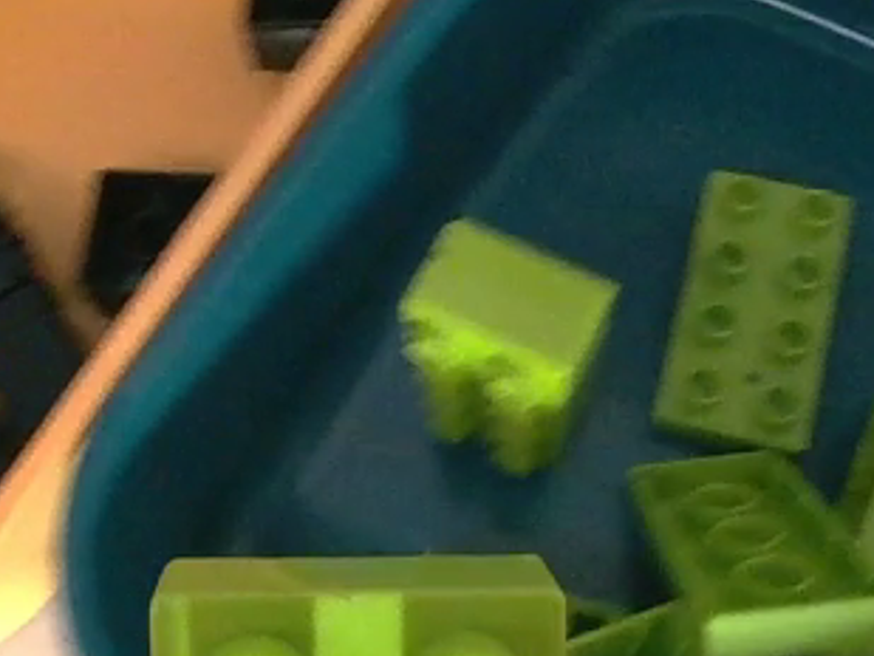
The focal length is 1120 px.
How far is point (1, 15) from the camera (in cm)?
31.5
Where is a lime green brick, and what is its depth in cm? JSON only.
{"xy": [765, 270], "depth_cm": 24.9}
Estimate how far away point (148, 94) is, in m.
0.30
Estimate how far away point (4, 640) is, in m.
0.26
